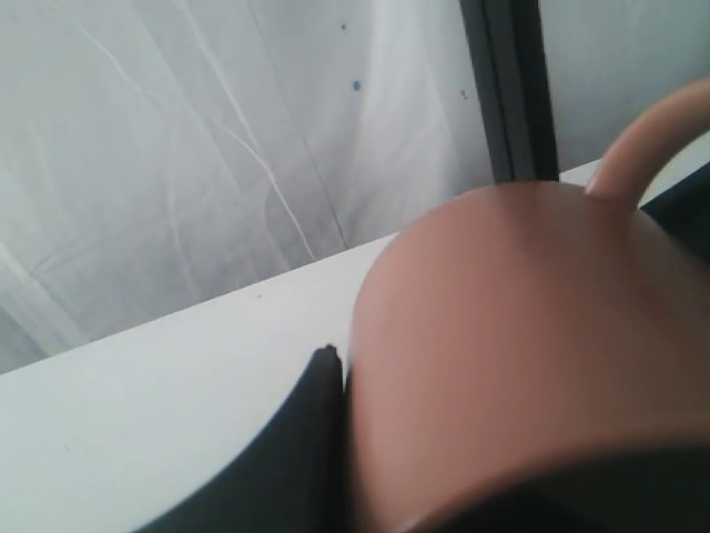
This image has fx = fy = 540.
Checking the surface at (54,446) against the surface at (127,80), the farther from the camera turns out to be the surface at (127,80).
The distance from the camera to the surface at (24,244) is 25 inches.
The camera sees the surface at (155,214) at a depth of 26 inches.
